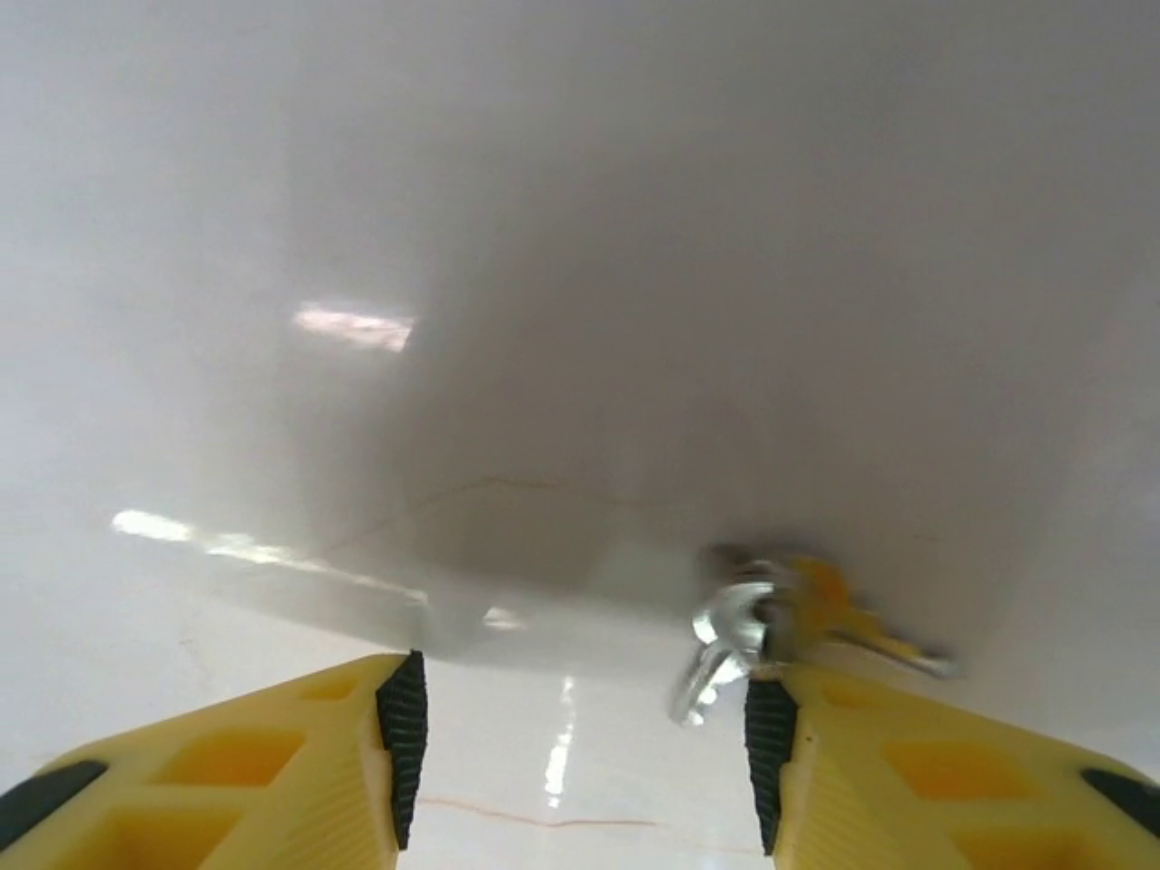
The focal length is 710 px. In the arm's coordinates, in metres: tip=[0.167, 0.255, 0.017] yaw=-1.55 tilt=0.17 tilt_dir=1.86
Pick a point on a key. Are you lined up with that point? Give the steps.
Key: at (762, 626)
Where the gripper would land: (590, 669)
Error right in the picture ≈ 0.021 m
Error up in the picture ≈ 0.012 m
Picture right, in the arm's axes = (cos(yaw), sin(yaw)) = (cos(-1.55), sin(-1.55)) = (0.021, -1.000)
Picture up, in the arm's axes = (-sin(yaw), cos(yaw)) = (1.000, 0.021)
Move = error right × picture right + error up × picture up = 0.021 × (0.021, -1.000) + 0.012 × (1.000, 0.021) = (0.012, -0.021) m
New position = tip + move = (0.167, 0.255) + (0.012, -0.021) = (0.179, 0.234) m
Length of the move = √(0.012² + (-0.021)²) = 0.024 m
Lined up (within 0.02 m)? 0.024 ≥ 0.02, so no
